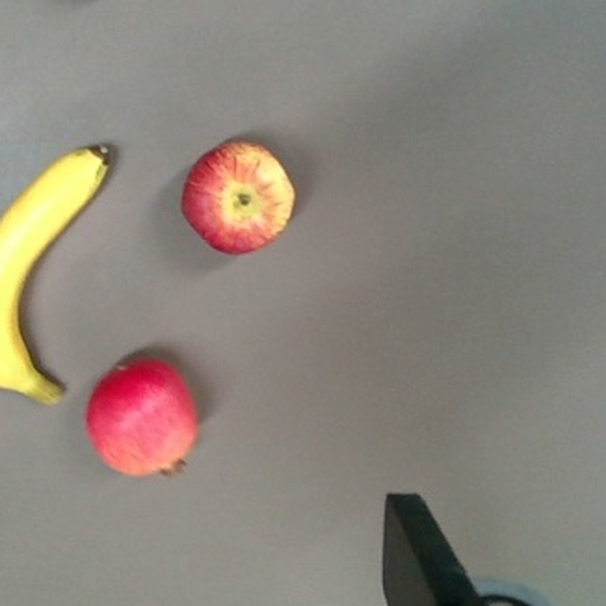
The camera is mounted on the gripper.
shift to point the gripper at the banana at (x=17, y=270):
Left 127 millimetres, up 25 millimetres
depth of the banana at (x=17, y=270):
494 millimetres
